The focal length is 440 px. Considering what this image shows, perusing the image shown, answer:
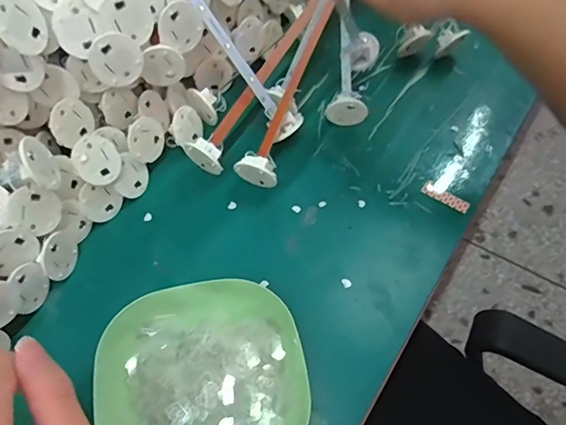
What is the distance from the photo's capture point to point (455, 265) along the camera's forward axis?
1.21 meters

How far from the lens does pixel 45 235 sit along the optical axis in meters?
0.35

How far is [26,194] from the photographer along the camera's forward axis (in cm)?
33.6

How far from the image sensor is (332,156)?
1.435 ft

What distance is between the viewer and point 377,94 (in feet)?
1.60

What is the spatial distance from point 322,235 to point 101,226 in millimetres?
195

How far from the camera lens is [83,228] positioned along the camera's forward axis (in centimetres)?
38.1

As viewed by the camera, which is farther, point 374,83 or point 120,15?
point 374,83

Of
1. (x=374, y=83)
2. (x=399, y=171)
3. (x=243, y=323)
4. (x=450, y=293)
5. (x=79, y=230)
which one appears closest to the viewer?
(x=243, y=323)

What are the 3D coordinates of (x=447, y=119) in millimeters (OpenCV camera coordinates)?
(168, -92, 462)

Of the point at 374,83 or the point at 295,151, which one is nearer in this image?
the point at 295,151

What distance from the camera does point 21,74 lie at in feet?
1.14

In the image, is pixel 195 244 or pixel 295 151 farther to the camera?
pixel 295 151

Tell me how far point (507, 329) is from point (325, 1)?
398mm

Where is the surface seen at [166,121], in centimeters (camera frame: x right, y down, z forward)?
(-11.0, -8.4, 43.6)

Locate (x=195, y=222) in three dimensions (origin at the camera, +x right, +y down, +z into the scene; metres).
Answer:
(-0.078, 0.011, 0.397)

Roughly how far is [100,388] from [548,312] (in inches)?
46.41

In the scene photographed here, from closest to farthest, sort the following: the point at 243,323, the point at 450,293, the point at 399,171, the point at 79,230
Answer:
1. the point at 243,323
2. the point at 79,230
3. the point at 399,171
4. the point at 450,293

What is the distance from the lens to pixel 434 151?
43.8 cm

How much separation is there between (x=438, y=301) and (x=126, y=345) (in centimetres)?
97.9

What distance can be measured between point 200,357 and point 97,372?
0.07 meters

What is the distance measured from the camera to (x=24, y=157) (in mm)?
315

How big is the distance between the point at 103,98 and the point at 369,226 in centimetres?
25.7
